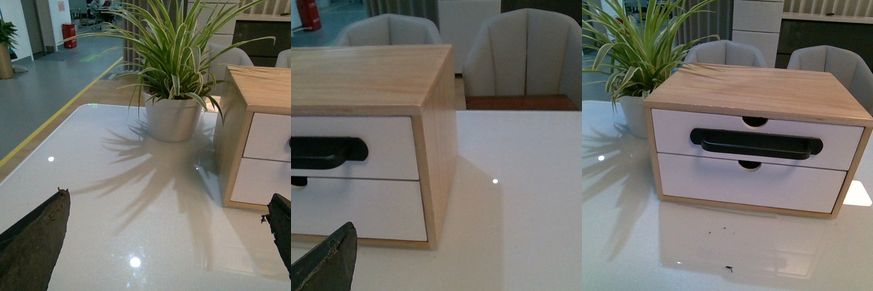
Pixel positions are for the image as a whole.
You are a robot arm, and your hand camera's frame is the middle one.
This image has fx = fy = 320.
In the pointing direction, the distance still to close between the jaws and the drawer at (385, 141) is 0.24 meters.
